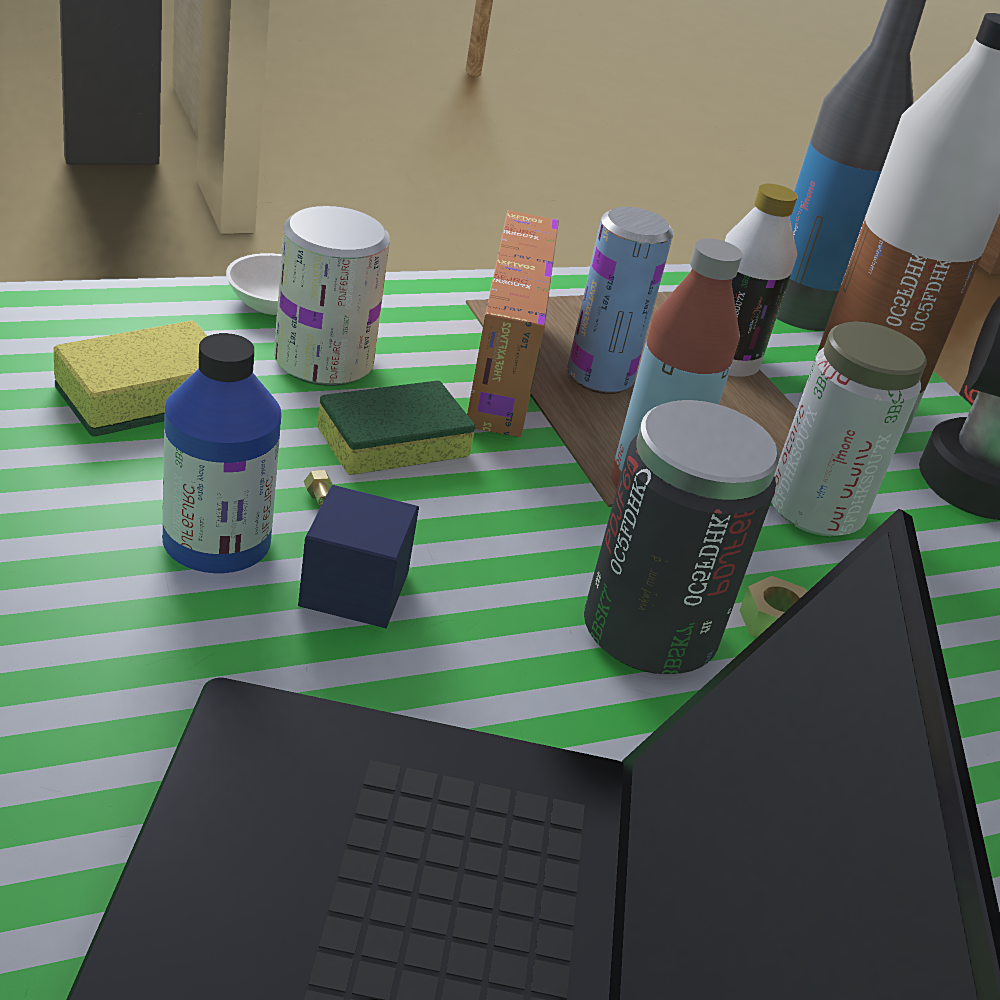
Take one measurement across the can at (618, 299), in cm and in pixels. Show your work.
Real span ≈ 13.9 cm
Opposite edges: (596, 391), (641, 209)
Apparent span = √((641 − 596)² + (391 − 209)²) = 187 px
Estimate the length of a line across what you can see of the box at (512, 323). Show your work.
Real span ≈ 4.0 cm
Opposite edges: (485, 318), (543, 329)
Apparent span = √((543 − 485)² + (329 − 318)²) = 59 px
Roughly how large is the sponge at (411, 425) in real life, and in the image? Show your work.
Real span ≈ 10.0 cm
Opposite edges: (323, 436), (469, 418)
Apparent span = √((469 − 323)² + (436 − 418)²) = 147 px
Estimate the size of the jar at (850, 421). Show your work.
Real span ≈ 14.5 cm
Opposite edges: (811, 532), (884, 326)
Apparent span = √((884 − 811)² + (532 − 326)²) = 219 px
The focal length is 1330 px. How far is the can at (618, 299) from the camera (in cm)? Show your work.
Depth = focal length × real span ÷ apparent span = 1330 × 13.9 ÷ 187 = 98.9 cm
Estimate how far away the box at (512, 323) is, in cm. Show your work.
Depth = focal length × real span ÷ apparent span = 1330 × 4.0 ÷ 59 = 90.2 cm
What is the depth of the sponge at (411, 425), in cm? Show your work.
Depth = focal length × real span ÷ apparent span = 1330 × 10.0 ÷ 147 = 90.5 cm
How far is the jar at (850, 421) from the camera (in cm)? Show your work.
Depth = focal length × real span ÷ apparent span = 1330 × 14.5 ÷ 219 = 88.1 cm
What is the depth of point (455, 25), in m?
3.748
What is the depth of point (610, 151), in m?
3.180
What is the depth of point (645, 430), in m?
0.717
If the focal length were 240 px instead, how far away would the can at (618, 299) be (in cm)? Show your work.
Depth = focal length × real span ÷ apparent span = 240 × 13.9 ÷ 187 = 17.8 cm
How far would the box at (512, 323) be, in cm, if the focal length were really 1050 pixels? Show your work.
Depth = focal length × real span ÷ apparent span = 1050 × 4.0 ÷ 59 = 71.2 cm
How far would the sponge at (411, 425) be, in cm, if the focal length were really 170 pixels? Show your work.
Depth = focal length × real span ÷ apparent span = 170 × 10.0 ÷ 147 = 11.6 cm
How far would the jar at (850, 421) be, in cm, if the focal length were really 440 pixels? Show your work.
Depth = focal length × real span ÷ apparent span = 440 × 14.5 ÷ 219 = 29.1 cm
